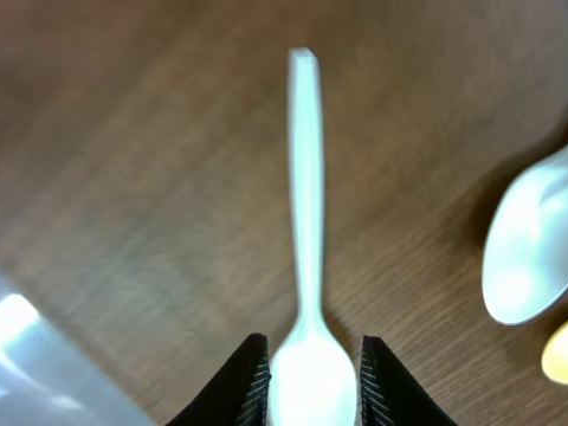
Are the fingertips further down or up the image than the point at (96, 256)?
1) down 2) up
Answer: 1
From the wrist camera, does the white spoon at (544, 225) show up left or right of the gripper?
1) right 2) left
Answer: 1
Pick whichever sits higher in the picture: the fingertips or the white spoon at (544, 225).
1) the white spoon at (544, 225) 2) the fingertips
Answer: 1
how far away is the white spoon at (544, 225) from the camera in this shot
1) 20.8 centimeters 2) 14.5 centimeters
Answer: 2
